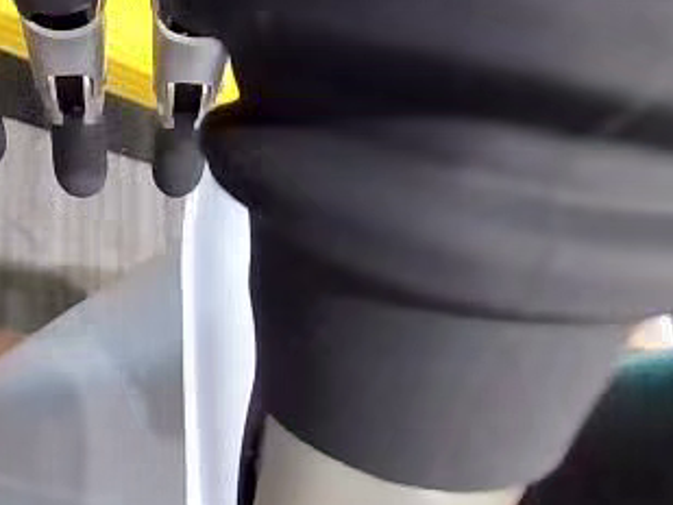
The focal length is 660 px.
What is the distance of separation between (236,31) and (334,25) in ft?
0.036

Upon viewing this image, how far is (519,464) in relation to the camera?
0.229 ft

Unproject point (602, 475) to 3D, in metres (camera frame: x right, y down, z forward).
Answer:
(0.062, 0.054, 0.171)

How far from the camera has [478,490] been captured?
0.078 m

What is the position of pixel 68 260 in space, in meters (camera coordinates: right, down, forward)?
(-0.294, 0.008, 0.682)

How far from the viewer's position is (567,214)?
0.057m

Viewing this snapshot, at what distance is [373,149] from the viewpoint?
58 mm

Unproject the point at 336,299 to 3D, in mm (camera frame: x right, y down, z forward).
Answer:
(0, 5, 65)

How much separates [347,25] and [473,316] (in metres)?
0.028

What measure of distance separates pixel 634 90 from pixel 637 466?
13.7 cm

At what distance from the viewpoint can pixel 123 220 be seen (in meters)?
0.750

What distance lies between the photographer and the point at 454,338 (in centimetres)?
6.3

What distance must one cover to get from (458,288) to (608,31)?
22 mm

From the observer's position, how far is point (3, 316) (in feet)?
1.994

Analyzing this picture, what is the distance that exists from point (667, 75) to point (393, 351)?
0.031m

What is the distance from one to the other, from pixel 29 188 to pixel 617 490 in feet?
2.127

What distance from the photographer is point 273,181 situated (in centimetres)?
6.1

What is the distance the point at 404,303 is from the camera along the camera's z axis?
62mm
